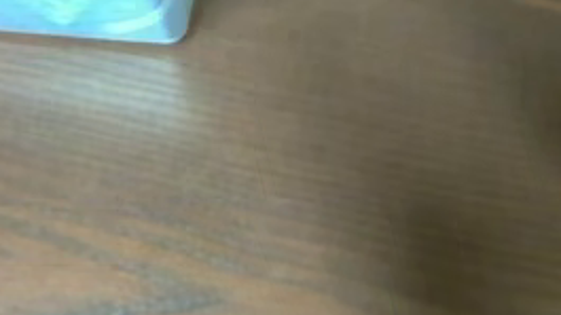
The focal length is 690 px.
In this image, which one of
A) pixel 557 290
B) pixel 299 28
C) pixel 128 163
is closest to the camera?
pixel 557 290

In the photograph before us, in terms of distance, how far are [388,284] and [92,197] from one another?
0.441ft

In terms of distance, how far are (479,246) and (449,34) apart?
10.9cm

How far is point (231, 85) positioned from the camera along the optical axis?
331 millimetres

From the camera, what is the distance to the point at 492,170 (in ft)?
1.028

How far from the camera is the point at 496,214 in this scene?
30.6 centimetres

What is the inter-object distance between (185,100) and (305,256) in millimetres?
93

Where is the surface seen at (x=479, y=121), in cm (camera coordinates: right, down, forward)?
(9.6, -1.7, 32.1)

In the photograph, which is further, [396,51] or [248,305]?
[396,51]

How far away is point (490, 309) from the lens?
291 millimetres

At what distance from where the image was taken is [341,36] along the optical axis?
1.112 feet

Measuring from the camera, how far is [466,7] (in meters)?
0.343

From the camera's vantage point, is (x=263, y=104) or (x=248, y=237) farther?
(x=263, y=104)

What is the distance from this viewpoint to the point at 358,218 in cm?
30.7

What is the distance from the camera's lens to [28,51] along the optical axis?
0.338 meters

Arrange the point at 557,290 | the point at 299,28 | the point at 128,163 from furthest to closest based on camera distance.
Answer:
the point at 299,28 → the point at 128,163 → the point at 557,290

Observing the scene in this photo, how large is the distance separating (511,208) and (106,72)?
0.198 metres

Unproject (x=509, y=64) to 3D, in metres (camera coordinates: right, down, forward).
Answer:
(0.114, -0.047, 0.332)

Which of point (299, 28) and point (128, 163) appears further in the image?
point (299, 28)

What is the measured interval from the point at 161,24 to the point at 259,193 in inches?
3.40

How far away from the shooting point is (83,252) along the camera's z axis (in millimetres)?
306

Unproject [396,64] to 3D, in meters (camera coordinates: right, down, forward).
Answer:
(0.058, -0.046, 0.333)

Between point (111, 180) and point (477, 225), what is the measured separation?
16.5cm
